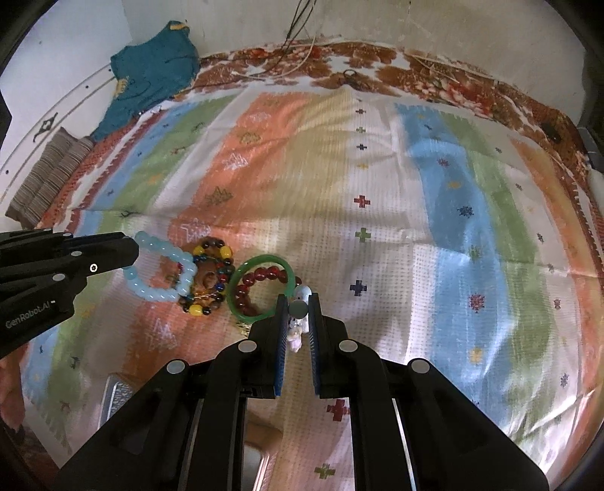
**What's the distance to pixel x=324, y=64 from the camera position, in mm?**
533 mm

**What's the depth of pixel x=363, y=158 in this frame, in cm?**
30.9 cm

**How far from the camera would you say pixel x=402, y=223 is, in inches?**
9.5 in

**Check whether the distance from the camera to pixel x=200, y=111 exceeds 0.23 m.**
yes

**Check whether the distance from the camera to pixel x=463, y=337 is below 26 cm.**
yes

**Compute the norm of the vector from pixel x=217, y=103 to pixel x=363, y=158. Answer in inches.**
15.7 in

